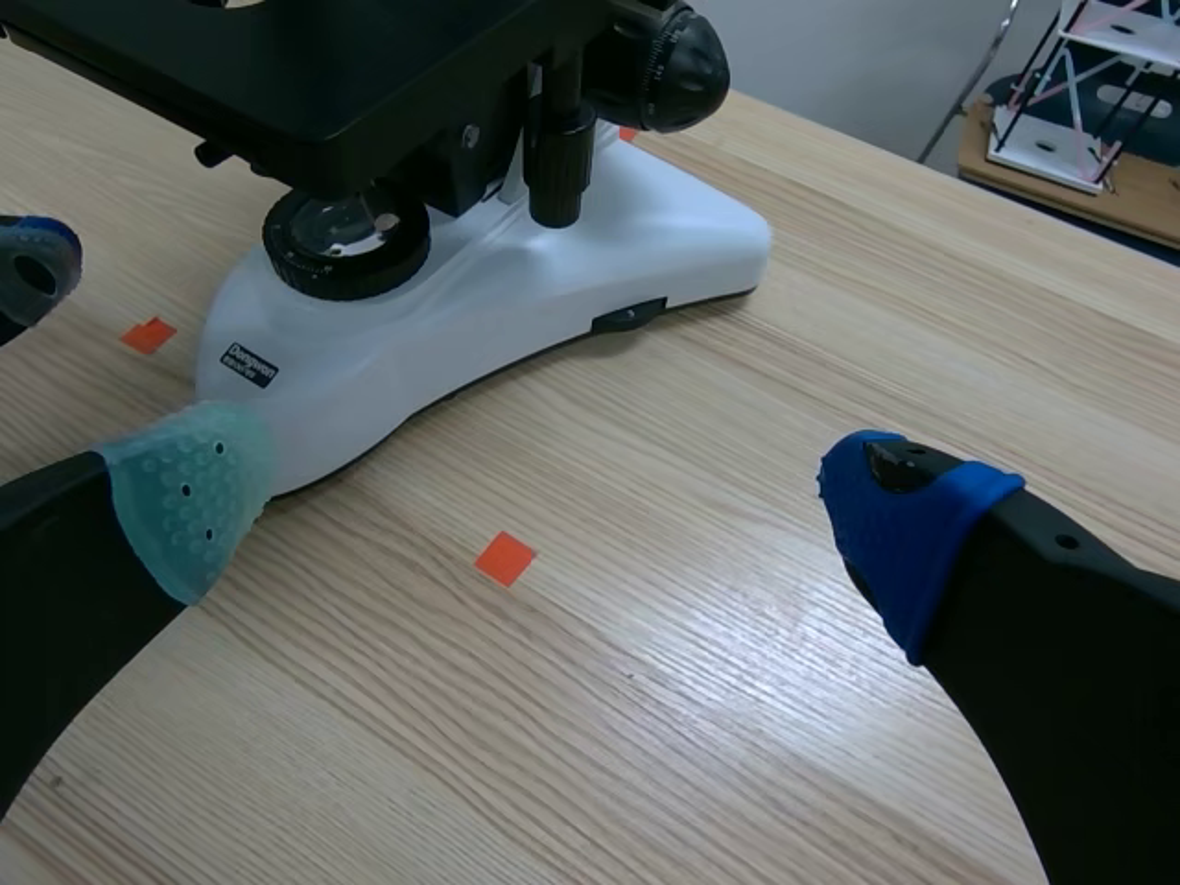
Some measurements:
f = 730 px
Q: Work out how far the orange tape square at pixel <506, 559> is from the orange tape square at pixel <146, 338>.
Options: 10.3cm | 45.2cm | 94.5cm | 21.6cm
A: 21.6cm
